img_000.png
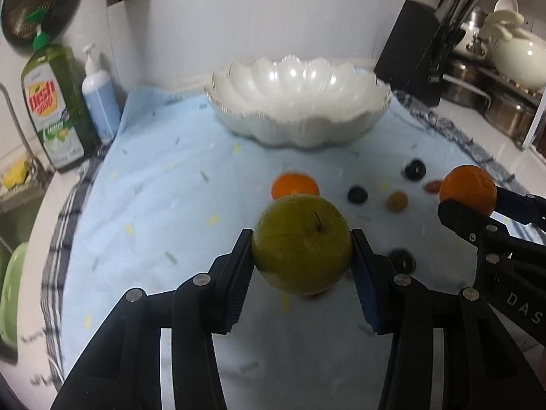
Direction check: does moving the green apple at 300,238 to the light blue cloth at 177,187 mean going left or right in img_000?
left
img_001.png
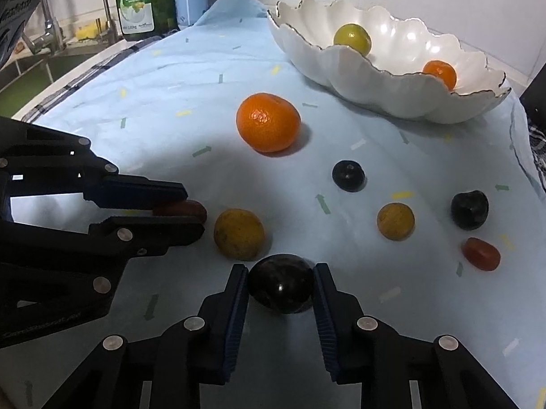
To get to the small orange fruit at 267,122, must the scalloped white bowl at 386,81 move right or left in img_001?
left
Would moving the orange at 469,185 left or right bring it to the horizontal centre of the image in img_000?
left
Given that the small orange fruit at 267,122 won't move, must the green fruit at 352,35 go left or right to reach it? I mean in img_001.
left
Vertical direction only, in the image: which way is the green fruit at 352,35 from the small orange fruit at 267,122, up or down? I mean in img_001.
up
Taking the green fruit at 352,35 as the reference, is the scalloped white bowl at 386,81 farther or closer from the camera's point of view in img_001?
closer
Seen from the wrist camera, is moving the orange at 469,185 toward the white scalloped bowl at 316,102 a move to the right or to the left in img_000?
left
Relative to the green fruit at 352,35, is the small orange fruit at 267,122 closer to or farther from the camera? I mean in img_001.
closer
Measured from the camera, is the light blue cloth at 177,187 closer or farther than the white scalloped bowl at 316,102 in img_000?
closer
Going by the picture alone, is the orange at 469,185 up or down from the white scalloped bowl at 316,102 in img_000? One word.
down
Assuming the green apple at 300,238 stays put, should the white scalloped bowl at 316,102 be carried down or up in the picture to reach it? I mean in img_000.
down
